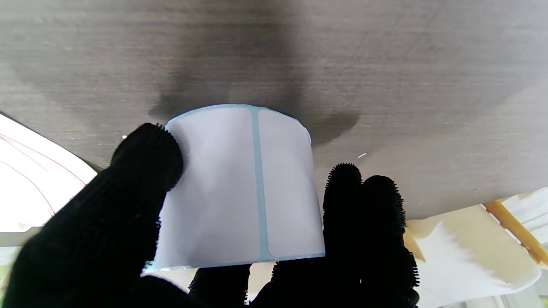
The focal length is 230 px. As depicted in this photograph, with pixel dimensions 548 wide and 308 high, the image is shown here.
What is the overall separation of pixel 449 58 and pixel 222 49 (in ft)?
0.26

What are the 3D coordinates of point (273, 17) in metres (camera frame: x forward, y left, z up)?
(0.064, -0.002, 0.040)

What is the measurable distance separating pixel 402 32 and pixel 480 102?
0.232ft

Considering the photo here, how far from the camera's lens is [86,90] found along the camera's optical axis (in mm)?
83

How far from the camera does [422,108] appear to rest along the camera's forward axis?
4.32 inches

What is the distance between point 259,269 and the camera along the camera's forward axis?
45.9cm

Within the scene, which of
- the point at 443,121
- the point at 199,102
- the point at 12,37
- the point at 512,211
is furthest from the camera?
the point at 512,211

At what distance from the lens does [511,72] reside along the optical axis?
90 mm

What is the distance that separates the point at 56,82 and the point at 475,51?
144mm

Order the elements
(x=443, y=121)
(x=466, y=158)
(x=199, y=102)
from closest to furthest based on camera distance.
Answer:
1. (x=199, y=102)
2. (x=443, y=121)
3. (x=466, y=158)

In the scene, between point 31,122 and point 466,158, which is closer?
point 31,122

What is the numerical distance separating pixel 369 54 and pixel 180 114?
76 mm

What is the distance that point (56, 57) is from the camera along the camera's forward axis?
7.0 cm

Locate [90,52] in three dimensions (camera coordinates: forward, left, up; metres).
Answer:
(0.070, 0.053, 0.033)

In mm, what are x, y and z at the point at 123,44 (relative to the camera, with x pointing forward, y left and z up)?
(68, 42, 35)

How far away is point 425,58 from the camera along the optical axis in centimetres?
8.1

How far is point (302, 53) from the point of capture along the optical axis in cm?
7.6

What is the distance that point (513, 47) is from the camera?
0.257 feet

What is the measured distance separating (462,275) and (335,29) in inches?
25.42

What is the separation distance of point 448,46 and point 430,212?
0.48m

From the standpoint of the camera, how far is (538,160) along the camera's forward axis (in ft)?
0.64

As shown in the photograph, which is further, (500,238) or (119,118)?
(500,238)

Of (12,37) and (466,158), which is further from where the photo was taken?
(466,158)
